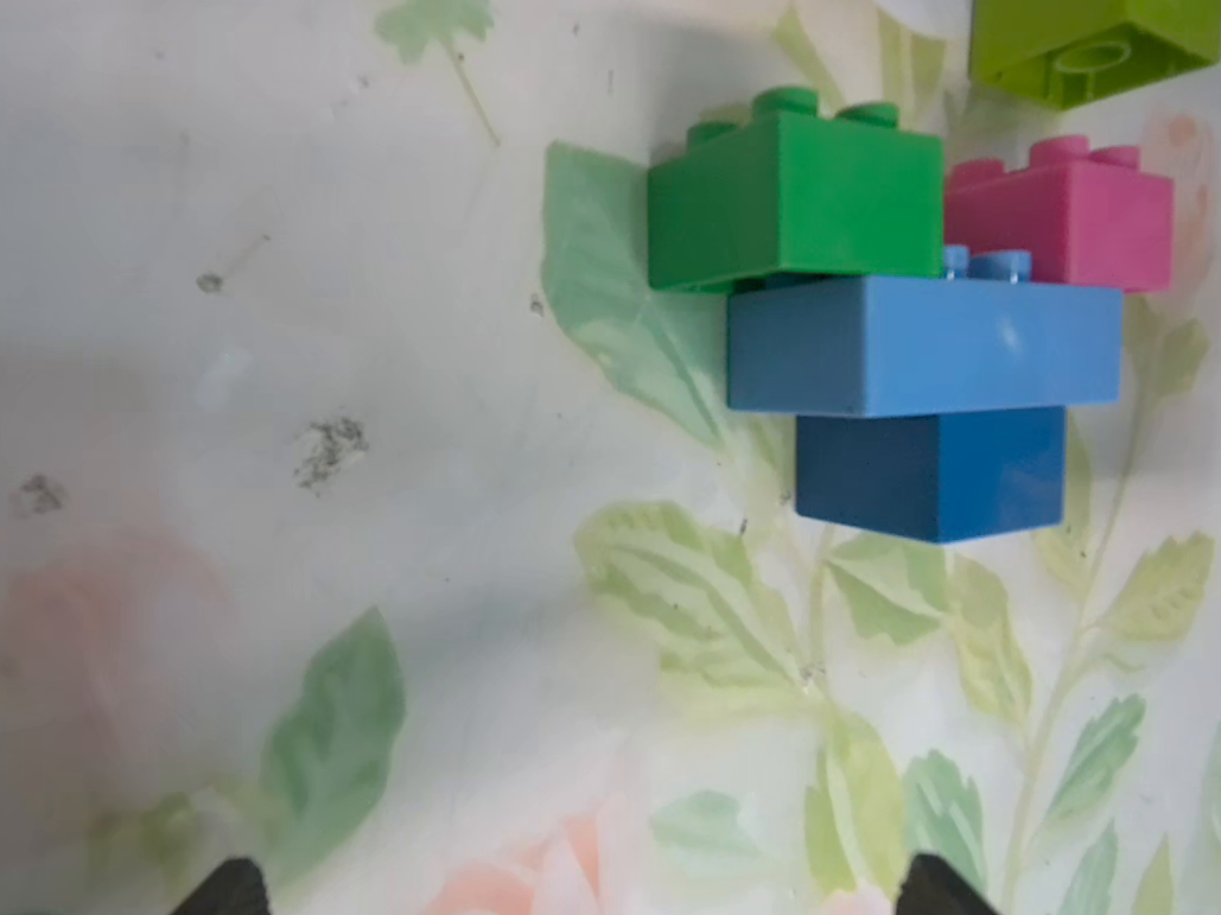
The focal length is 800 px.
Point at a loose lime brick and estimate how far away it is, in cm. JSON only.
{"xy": [1095, 4], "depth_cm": 14.7}
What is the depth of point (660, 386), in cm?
13.7
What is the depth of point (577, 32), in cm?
12.6
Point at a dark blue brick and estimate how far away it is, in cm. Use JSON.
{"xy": [932, 478], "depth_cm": 13.1}
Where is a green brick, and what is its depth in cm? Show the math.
Position in the image: (796, 208)
Edges: (646, 196), (944, 178)
Span in the image = √((944 - 646)² + (196 - 178)²) = 299 px
Actual span ≈ 4.5 cm
Depth = focal length × actual span / span in the image = 800 × 4.5 / 299 = 12.0 cm
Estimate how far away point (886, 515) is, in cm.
13.8
